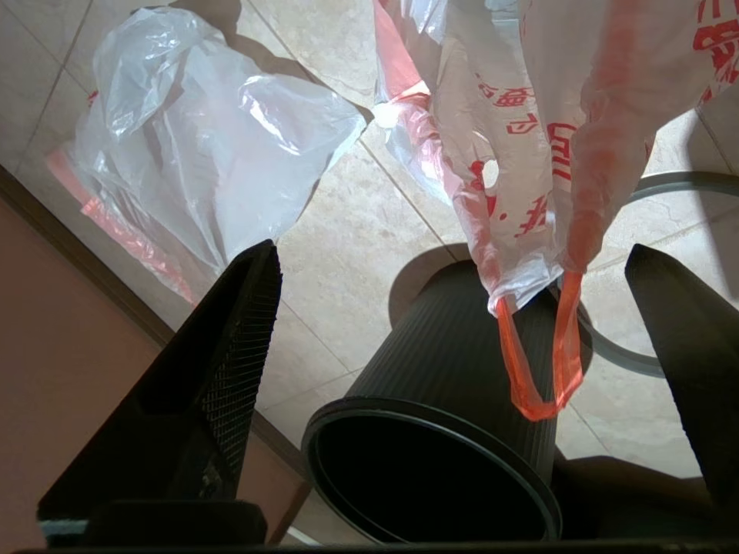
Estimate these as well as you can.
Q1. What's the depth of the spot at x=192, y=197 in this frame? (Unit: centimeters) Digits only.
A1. 71.1

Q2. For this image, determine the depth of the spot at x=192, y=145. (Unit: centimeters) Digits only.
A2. 65.5

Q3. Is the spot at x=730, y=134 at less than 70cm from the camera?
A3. yes

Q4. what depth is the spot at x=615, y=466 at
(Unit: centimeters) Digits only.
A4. 70.3

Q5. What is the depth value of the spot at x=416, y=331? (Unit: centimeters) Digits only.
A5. 51.6

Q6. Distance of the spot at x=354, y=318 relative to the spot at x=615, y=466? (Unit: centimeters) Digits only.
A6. 45.1

